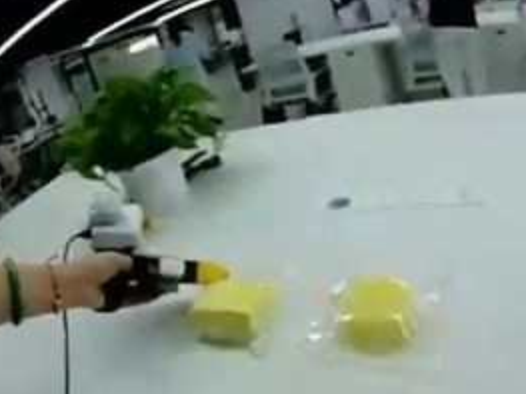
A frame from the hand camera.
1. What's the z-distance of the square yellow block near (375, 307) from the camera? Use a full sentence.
Measured from the camera, the square yellow block near (375, 307) is 16.6 in away.
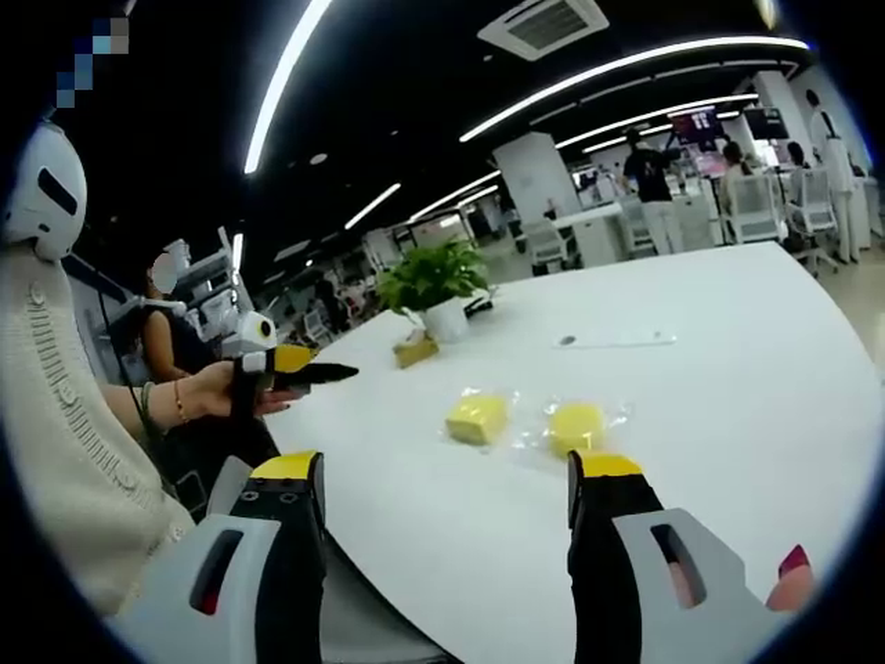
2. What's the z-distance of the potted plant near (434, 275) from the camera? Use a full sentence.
Measured from the camera, the potted plant near (434, 275) is 35.4 in away.
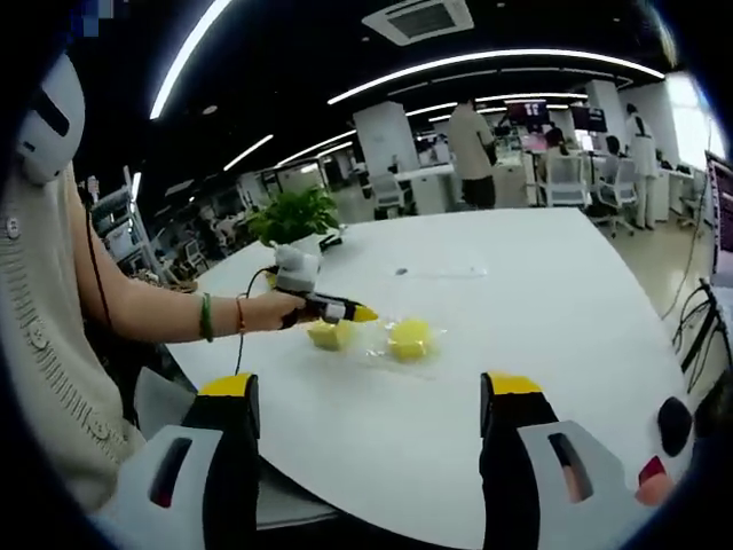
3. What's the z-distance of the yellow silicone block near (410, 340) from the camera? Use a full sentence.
Measured from the camera, the yellow silicone block near (410, 340) is 16.0 in away.
